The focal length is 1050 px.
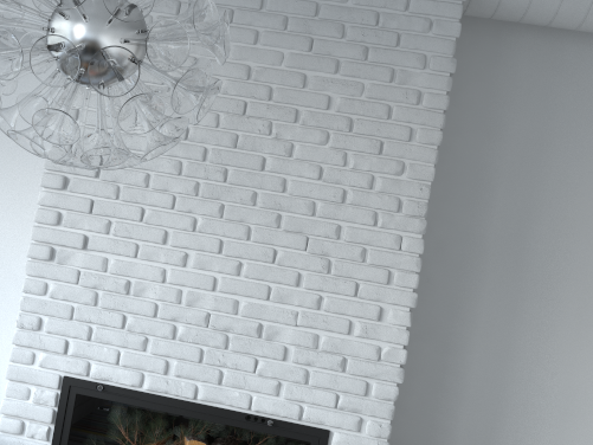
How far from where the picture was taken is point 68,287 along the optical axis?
4.47m

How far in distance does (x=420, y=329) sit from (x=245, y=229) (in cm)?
106

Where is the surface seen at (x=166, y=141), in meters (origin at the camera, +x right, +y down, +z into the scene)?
(-0.26, -0.16, 2.10)

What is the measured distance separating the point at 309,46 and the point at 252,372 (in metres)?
1.39

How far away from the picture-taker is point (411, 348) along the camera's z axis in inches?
196

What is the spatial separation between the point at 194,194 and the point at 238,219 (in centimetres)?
22

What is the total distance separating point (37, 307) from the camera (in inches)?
176

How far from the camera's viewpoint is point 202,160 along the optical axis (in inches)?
175

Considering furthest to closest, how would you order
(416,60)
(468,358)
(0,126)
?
(468,358)
(416,60)
(0,126)

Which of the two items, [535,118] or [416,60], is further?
[535,118]

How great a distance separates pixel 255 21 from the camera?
4450 mm

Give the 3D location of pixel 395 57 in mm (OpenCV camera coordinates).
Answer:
(410, -687, 4408)

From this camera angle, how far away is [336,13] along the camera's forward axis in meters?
4.43

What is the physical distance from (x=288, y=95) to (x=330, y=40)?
290 millimetres

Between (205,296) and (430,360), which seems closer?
(205,296)

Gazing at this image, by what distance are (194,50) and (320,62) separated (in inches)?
21.2

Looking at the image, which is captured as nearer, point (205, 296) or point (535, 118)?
point (205, 296)

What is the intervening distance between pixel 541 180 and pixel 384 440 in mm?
1445

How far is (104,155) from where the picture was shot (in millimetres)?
2095

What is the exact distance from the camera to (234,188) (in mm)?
4443

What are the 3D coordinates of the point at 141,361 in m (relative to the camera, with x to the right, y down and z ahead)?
(-0.66, 0.59, 4.44)

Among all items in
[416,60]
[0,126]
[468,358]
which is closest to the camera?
[0,126]

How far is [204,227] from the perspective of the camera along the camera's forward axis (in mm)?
4444
